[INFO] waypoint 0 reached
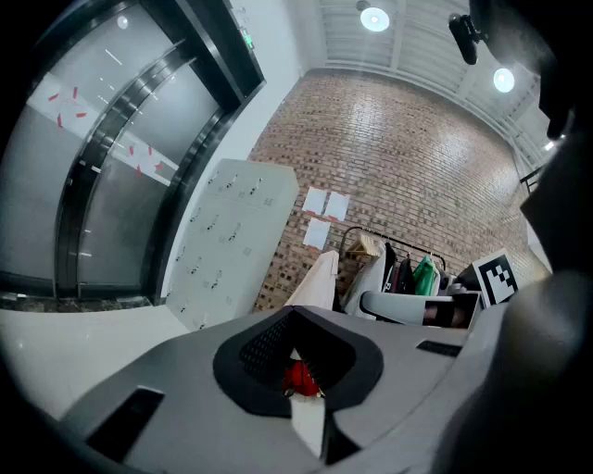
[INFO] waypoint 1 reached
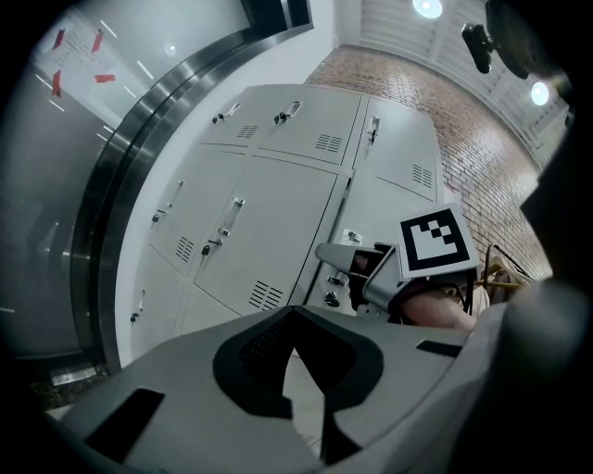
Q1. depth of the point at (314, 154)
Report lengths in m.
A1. 0.4

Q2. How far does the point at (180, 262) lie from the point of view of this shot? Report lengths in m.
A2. 0.4

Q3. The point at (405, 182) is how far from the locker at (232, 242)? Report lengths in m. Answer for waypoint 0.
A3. 2.0

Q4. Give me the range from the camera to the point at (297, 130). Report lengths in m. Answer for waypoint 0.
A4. 1.8

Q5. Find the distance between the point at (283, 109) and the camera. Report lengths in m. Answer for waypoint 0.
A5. 2.0

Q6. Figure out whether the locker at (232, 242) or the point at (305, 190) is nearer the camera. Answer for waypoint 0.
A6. locker at (232, 242)

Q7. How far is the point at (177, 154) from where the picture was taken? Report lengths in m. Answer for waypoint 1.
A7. 0.4

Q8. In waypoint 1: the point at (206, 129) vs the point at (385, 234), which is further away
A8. point at (206, 129)

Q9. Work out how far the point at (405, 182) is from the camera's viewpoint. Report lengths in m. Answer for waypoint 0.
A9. 1.4

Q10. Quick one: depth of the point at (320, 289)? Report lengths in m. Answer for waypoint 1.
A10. 0.3

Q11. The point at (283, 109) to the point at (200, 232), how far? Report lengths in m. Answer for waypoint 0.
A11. 2.5

